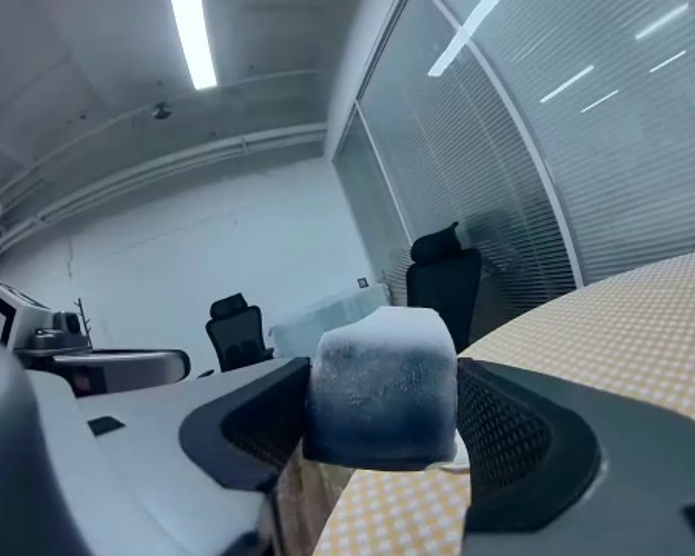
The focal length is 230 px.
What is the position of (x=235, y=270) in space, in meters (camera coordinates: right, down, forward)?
(-1.251, -0.064, 2.537)

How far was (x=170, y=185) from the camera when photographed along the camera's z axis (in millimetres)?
2447

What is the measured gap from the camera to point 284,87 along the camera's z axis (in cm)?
221.6

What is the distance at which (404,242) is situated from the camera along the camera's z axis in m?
1.744

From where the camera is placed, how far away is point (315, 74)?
214.7 cm

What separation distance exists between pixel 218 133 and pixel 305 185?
4.136 feet

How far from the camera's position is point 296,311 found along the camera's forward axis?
2.662 meters

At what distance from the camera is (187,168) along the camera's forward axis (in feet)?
7.150

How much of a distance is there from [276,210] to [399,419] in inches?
112.20

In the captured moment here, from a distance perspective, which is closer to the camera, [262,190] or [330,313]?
[330,313]

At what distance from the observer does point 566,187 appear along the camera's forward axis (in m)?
0.556

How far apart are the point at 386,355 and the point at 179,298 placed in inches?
117.11

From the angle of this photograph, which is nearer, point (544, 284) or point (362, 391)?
point (362, 391)

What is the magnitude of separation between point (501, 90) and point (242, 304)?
2.267 metres

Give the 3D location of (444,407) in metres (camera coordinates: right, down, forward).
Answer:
(0.037, 0.053, 0.084)

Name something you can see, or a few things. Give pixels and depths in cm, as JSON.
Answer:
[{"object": "small grey-white block", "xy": [382, 391], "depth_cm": 9.1}]

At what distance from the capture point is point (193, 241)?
97.22 inches

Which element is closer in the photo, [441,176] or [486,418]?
[486,418]
